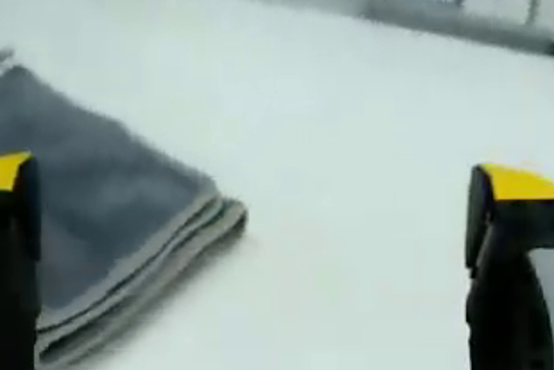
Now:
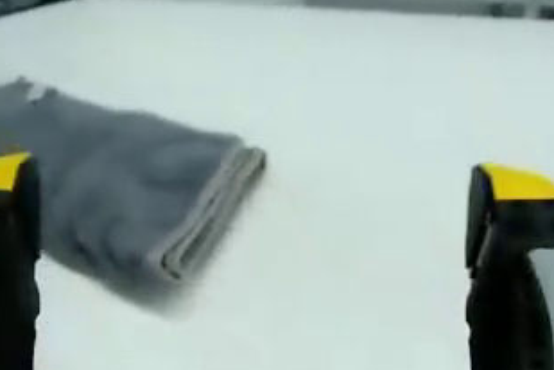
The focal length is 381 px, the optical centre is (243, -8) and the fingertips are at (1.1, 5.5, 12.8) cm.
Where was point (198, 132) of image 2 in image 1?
[166, 162]
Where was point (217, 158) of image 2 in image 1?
[176, 207]
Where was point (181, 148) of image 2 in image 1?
[139, 180]
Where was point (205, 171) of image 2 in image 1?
[156, 220]
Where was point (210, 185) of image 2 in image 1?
[155, 240]
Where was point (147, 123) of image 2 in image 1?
[111, 134]
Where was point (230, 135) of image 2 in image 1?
[203, 177]
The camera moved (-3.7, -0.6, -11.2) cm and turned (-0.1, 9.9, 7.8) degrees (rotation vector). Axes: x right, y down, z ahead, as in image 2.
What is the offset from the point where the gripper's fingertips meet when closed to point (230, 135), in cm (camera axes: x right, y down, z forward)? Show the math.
Match in image 1: (203, 177)
Lens distortion: noticeable, but triangulation still works here
Without the rotation = (203, 177) rotated by (0.1, -9.9, -7.8) degrees = (161, 190)
Disparity in x = 161 - 230 = -69 px
Pixels from centre = 161 - 243 = -82 px
Depth = (focal length * move right - pixels from centre * move ahead) / disparity = (381 * (-3.7) - (-82) * (-11.2)) / (-69) = (-1409.7 - 918.4) / (-69) = -2328.1 / (-69) = 33.7 cm
Right of the camera: about -1.3 cm
Down from the camera: about 13.3 cm
Offset = (right, down, depth) - fingertips = (-1.3, 13.3, 33.7) - (1.1, 5.5, 12.8) = (-2.4, 7.8, 20.9) cm
Between the fingers? no
